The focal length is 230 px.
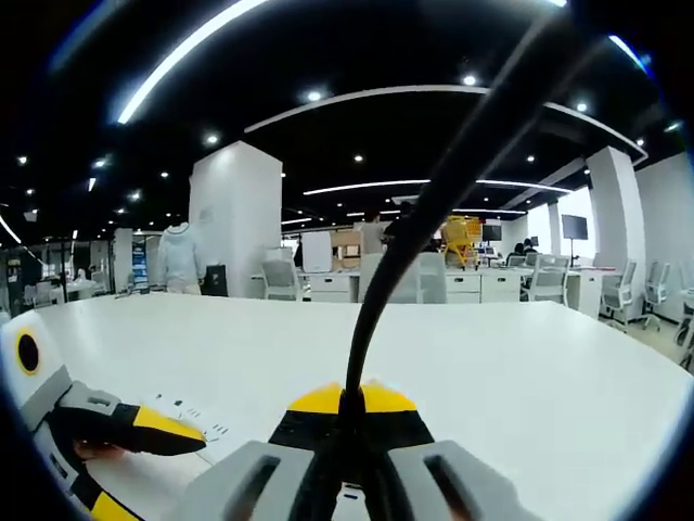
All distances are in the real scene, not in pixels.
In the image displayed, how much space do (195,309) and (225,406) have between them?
2.001ft

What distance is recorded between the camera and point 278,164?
3169 mm

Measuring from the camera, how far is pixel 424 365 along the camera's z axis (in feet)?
0.938

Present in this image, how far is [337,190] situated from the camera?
5.007m

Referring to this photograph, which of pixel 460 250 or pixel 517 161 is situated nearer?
pixel 460 250

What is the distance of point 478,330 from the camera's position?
39.6 cm

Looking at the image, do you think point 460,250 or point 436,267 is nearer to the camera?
point 436,267

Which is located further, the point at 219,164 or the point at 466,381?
the point at 219,164

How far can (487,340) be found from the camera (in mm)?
340

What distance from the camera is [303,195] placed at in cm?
511.0

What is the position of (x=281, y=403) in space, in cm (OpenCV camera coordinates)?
(-7.3, 13.4, 20.7)

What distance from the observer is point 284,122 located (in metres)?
2.709

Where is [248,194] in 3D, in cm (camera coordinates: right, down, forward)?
(-132.7, -105.8, 264.4)

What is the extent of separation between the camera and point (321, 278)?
7.098 ft

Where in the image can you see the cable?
(362, 326)

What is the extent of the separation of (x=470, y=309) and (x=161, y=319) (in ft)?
2.938

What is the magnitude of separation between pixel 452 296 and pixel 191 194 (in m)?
3.590

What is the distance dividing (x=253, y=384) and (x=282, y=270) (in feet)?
7.059
